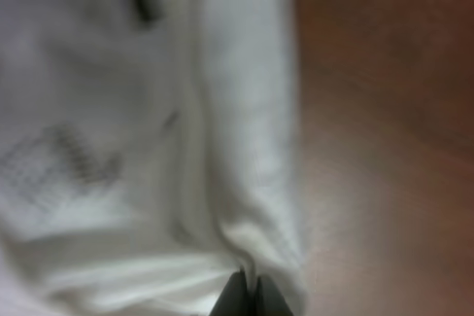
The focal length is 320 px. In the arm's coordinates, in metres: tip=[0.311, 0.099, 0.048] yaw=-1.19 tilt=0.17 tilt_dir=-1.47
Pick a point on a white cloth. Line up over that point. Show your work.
White cloth: at (119, 194)
Going straight down, the gripper lands at: (230, 197)
Error right in the picture ≈ -0.046 m
Error up in the picture ≈ 0.006 m
Picture right, in the arm's axes = (cos(yaw), sin(yaw)) = (cos(-1.19), sin(-1.19)) = (0.372, -0.928)
Picture up, in the arm's axes = (-sin(yaw), cos(yaw)) = (0.928, 0.372)
Move = error right * picture right + error up * picture up = -0.046 * (0.372, -0.928) + 0.006 * (0.928, 0.372) = (-0.012, 0.045) m
Target = tip + move = (0.311, 0.099) + (-0.012, 0.045) = (0.299, 0.144) m
Distance to move = sqrt((-0.012)^2 + 0.045^2) = 0.047 m
Already lined up (within 0.02 m)? 0.047 >= 0.02, so no
